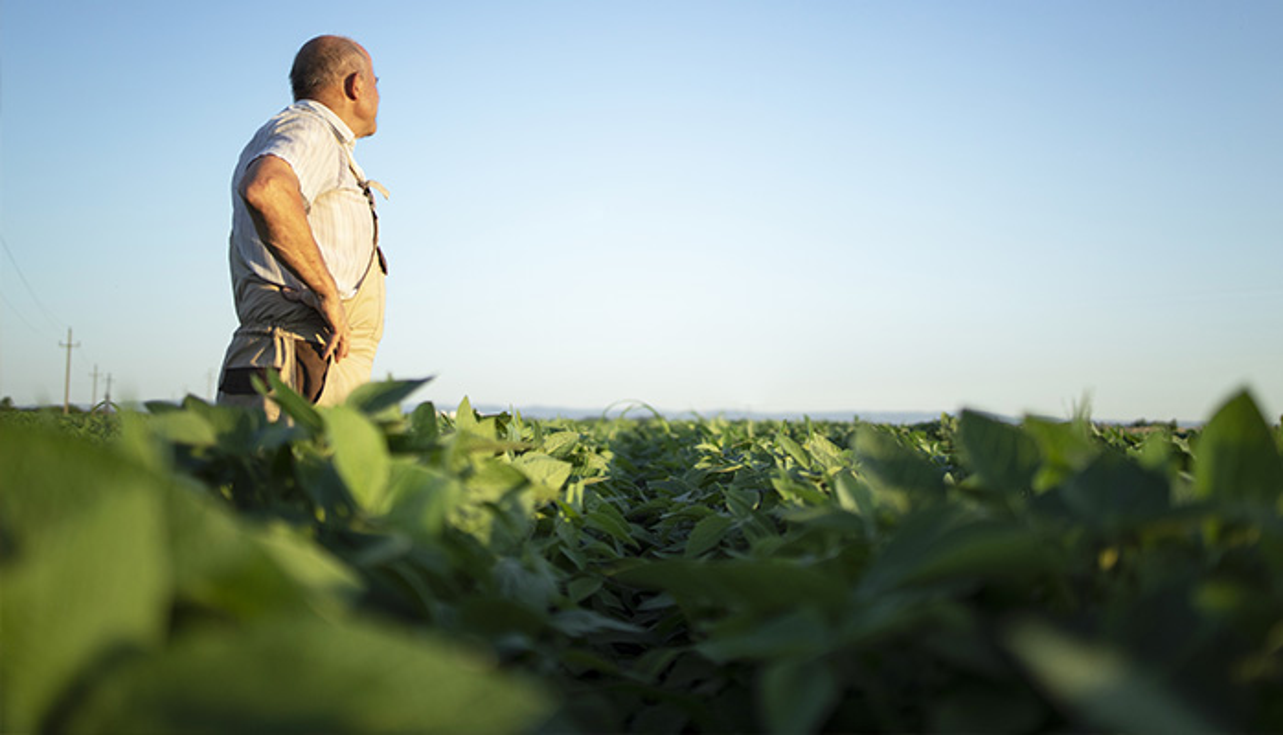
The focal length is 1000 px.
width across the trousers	39 cm
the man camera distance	221 cm
